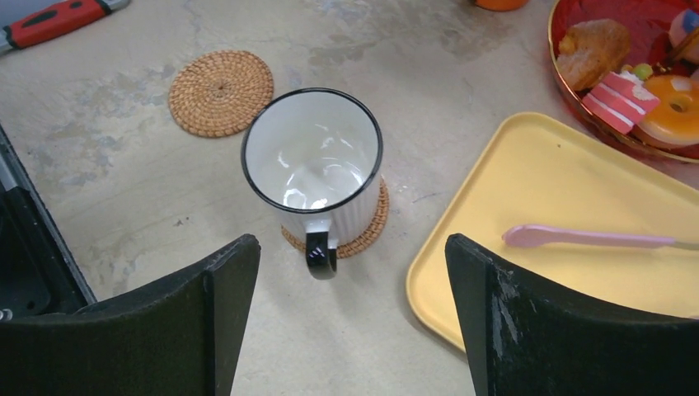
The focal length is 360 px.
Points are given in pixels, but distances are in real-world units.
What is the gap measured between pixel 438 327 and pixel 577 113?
0.247 m

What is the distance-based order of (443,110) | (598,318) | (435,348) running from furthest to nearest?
(443,110), (435,348), (598,318)

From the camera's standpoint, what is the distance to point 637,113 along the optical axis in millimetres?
276

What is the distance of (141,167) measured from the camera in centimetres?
33.9

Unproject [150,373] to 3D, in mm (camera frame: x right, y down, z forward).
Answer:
(-41, 34, 71)

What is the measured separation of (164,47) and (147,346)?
1.377ft

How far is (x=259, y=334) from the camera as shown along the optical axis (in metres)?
0.281

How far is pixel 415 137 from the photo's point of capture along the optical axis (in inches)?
13.41

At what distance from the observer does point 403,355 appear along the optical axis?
0.890 ft

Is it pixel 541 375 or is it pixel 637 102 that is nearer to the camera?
pixel 541 375

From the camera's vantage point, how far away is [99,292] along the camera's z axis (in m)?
0.297

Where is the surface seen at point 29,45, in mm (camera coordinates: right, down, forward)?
(-367, -177, 398)

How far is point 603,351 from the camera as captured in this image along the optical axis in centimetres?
5.6

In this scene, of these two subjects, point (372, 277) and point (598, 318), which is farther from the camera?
point (372, 277)

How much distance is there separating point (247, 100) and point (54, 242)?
0.215 metres

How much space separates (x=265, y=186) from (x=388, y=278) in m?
0.130

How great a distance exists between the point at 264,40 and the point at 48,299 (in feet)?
1.036

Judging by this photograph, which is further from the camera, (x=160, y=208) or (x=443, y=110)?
(x=443, y=110)

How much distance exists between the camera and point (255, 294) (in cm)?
29.2

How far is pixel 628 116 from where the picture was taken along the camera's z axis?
280mm

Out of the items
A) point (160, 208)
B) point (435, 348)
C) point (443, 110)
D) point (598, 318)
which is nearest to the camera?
point (598, 318)

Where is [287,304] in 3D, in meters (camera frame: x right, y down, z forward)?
(-0.056, 0.081, 0.289)

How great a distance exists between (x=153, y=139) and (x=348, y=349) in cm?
27.2
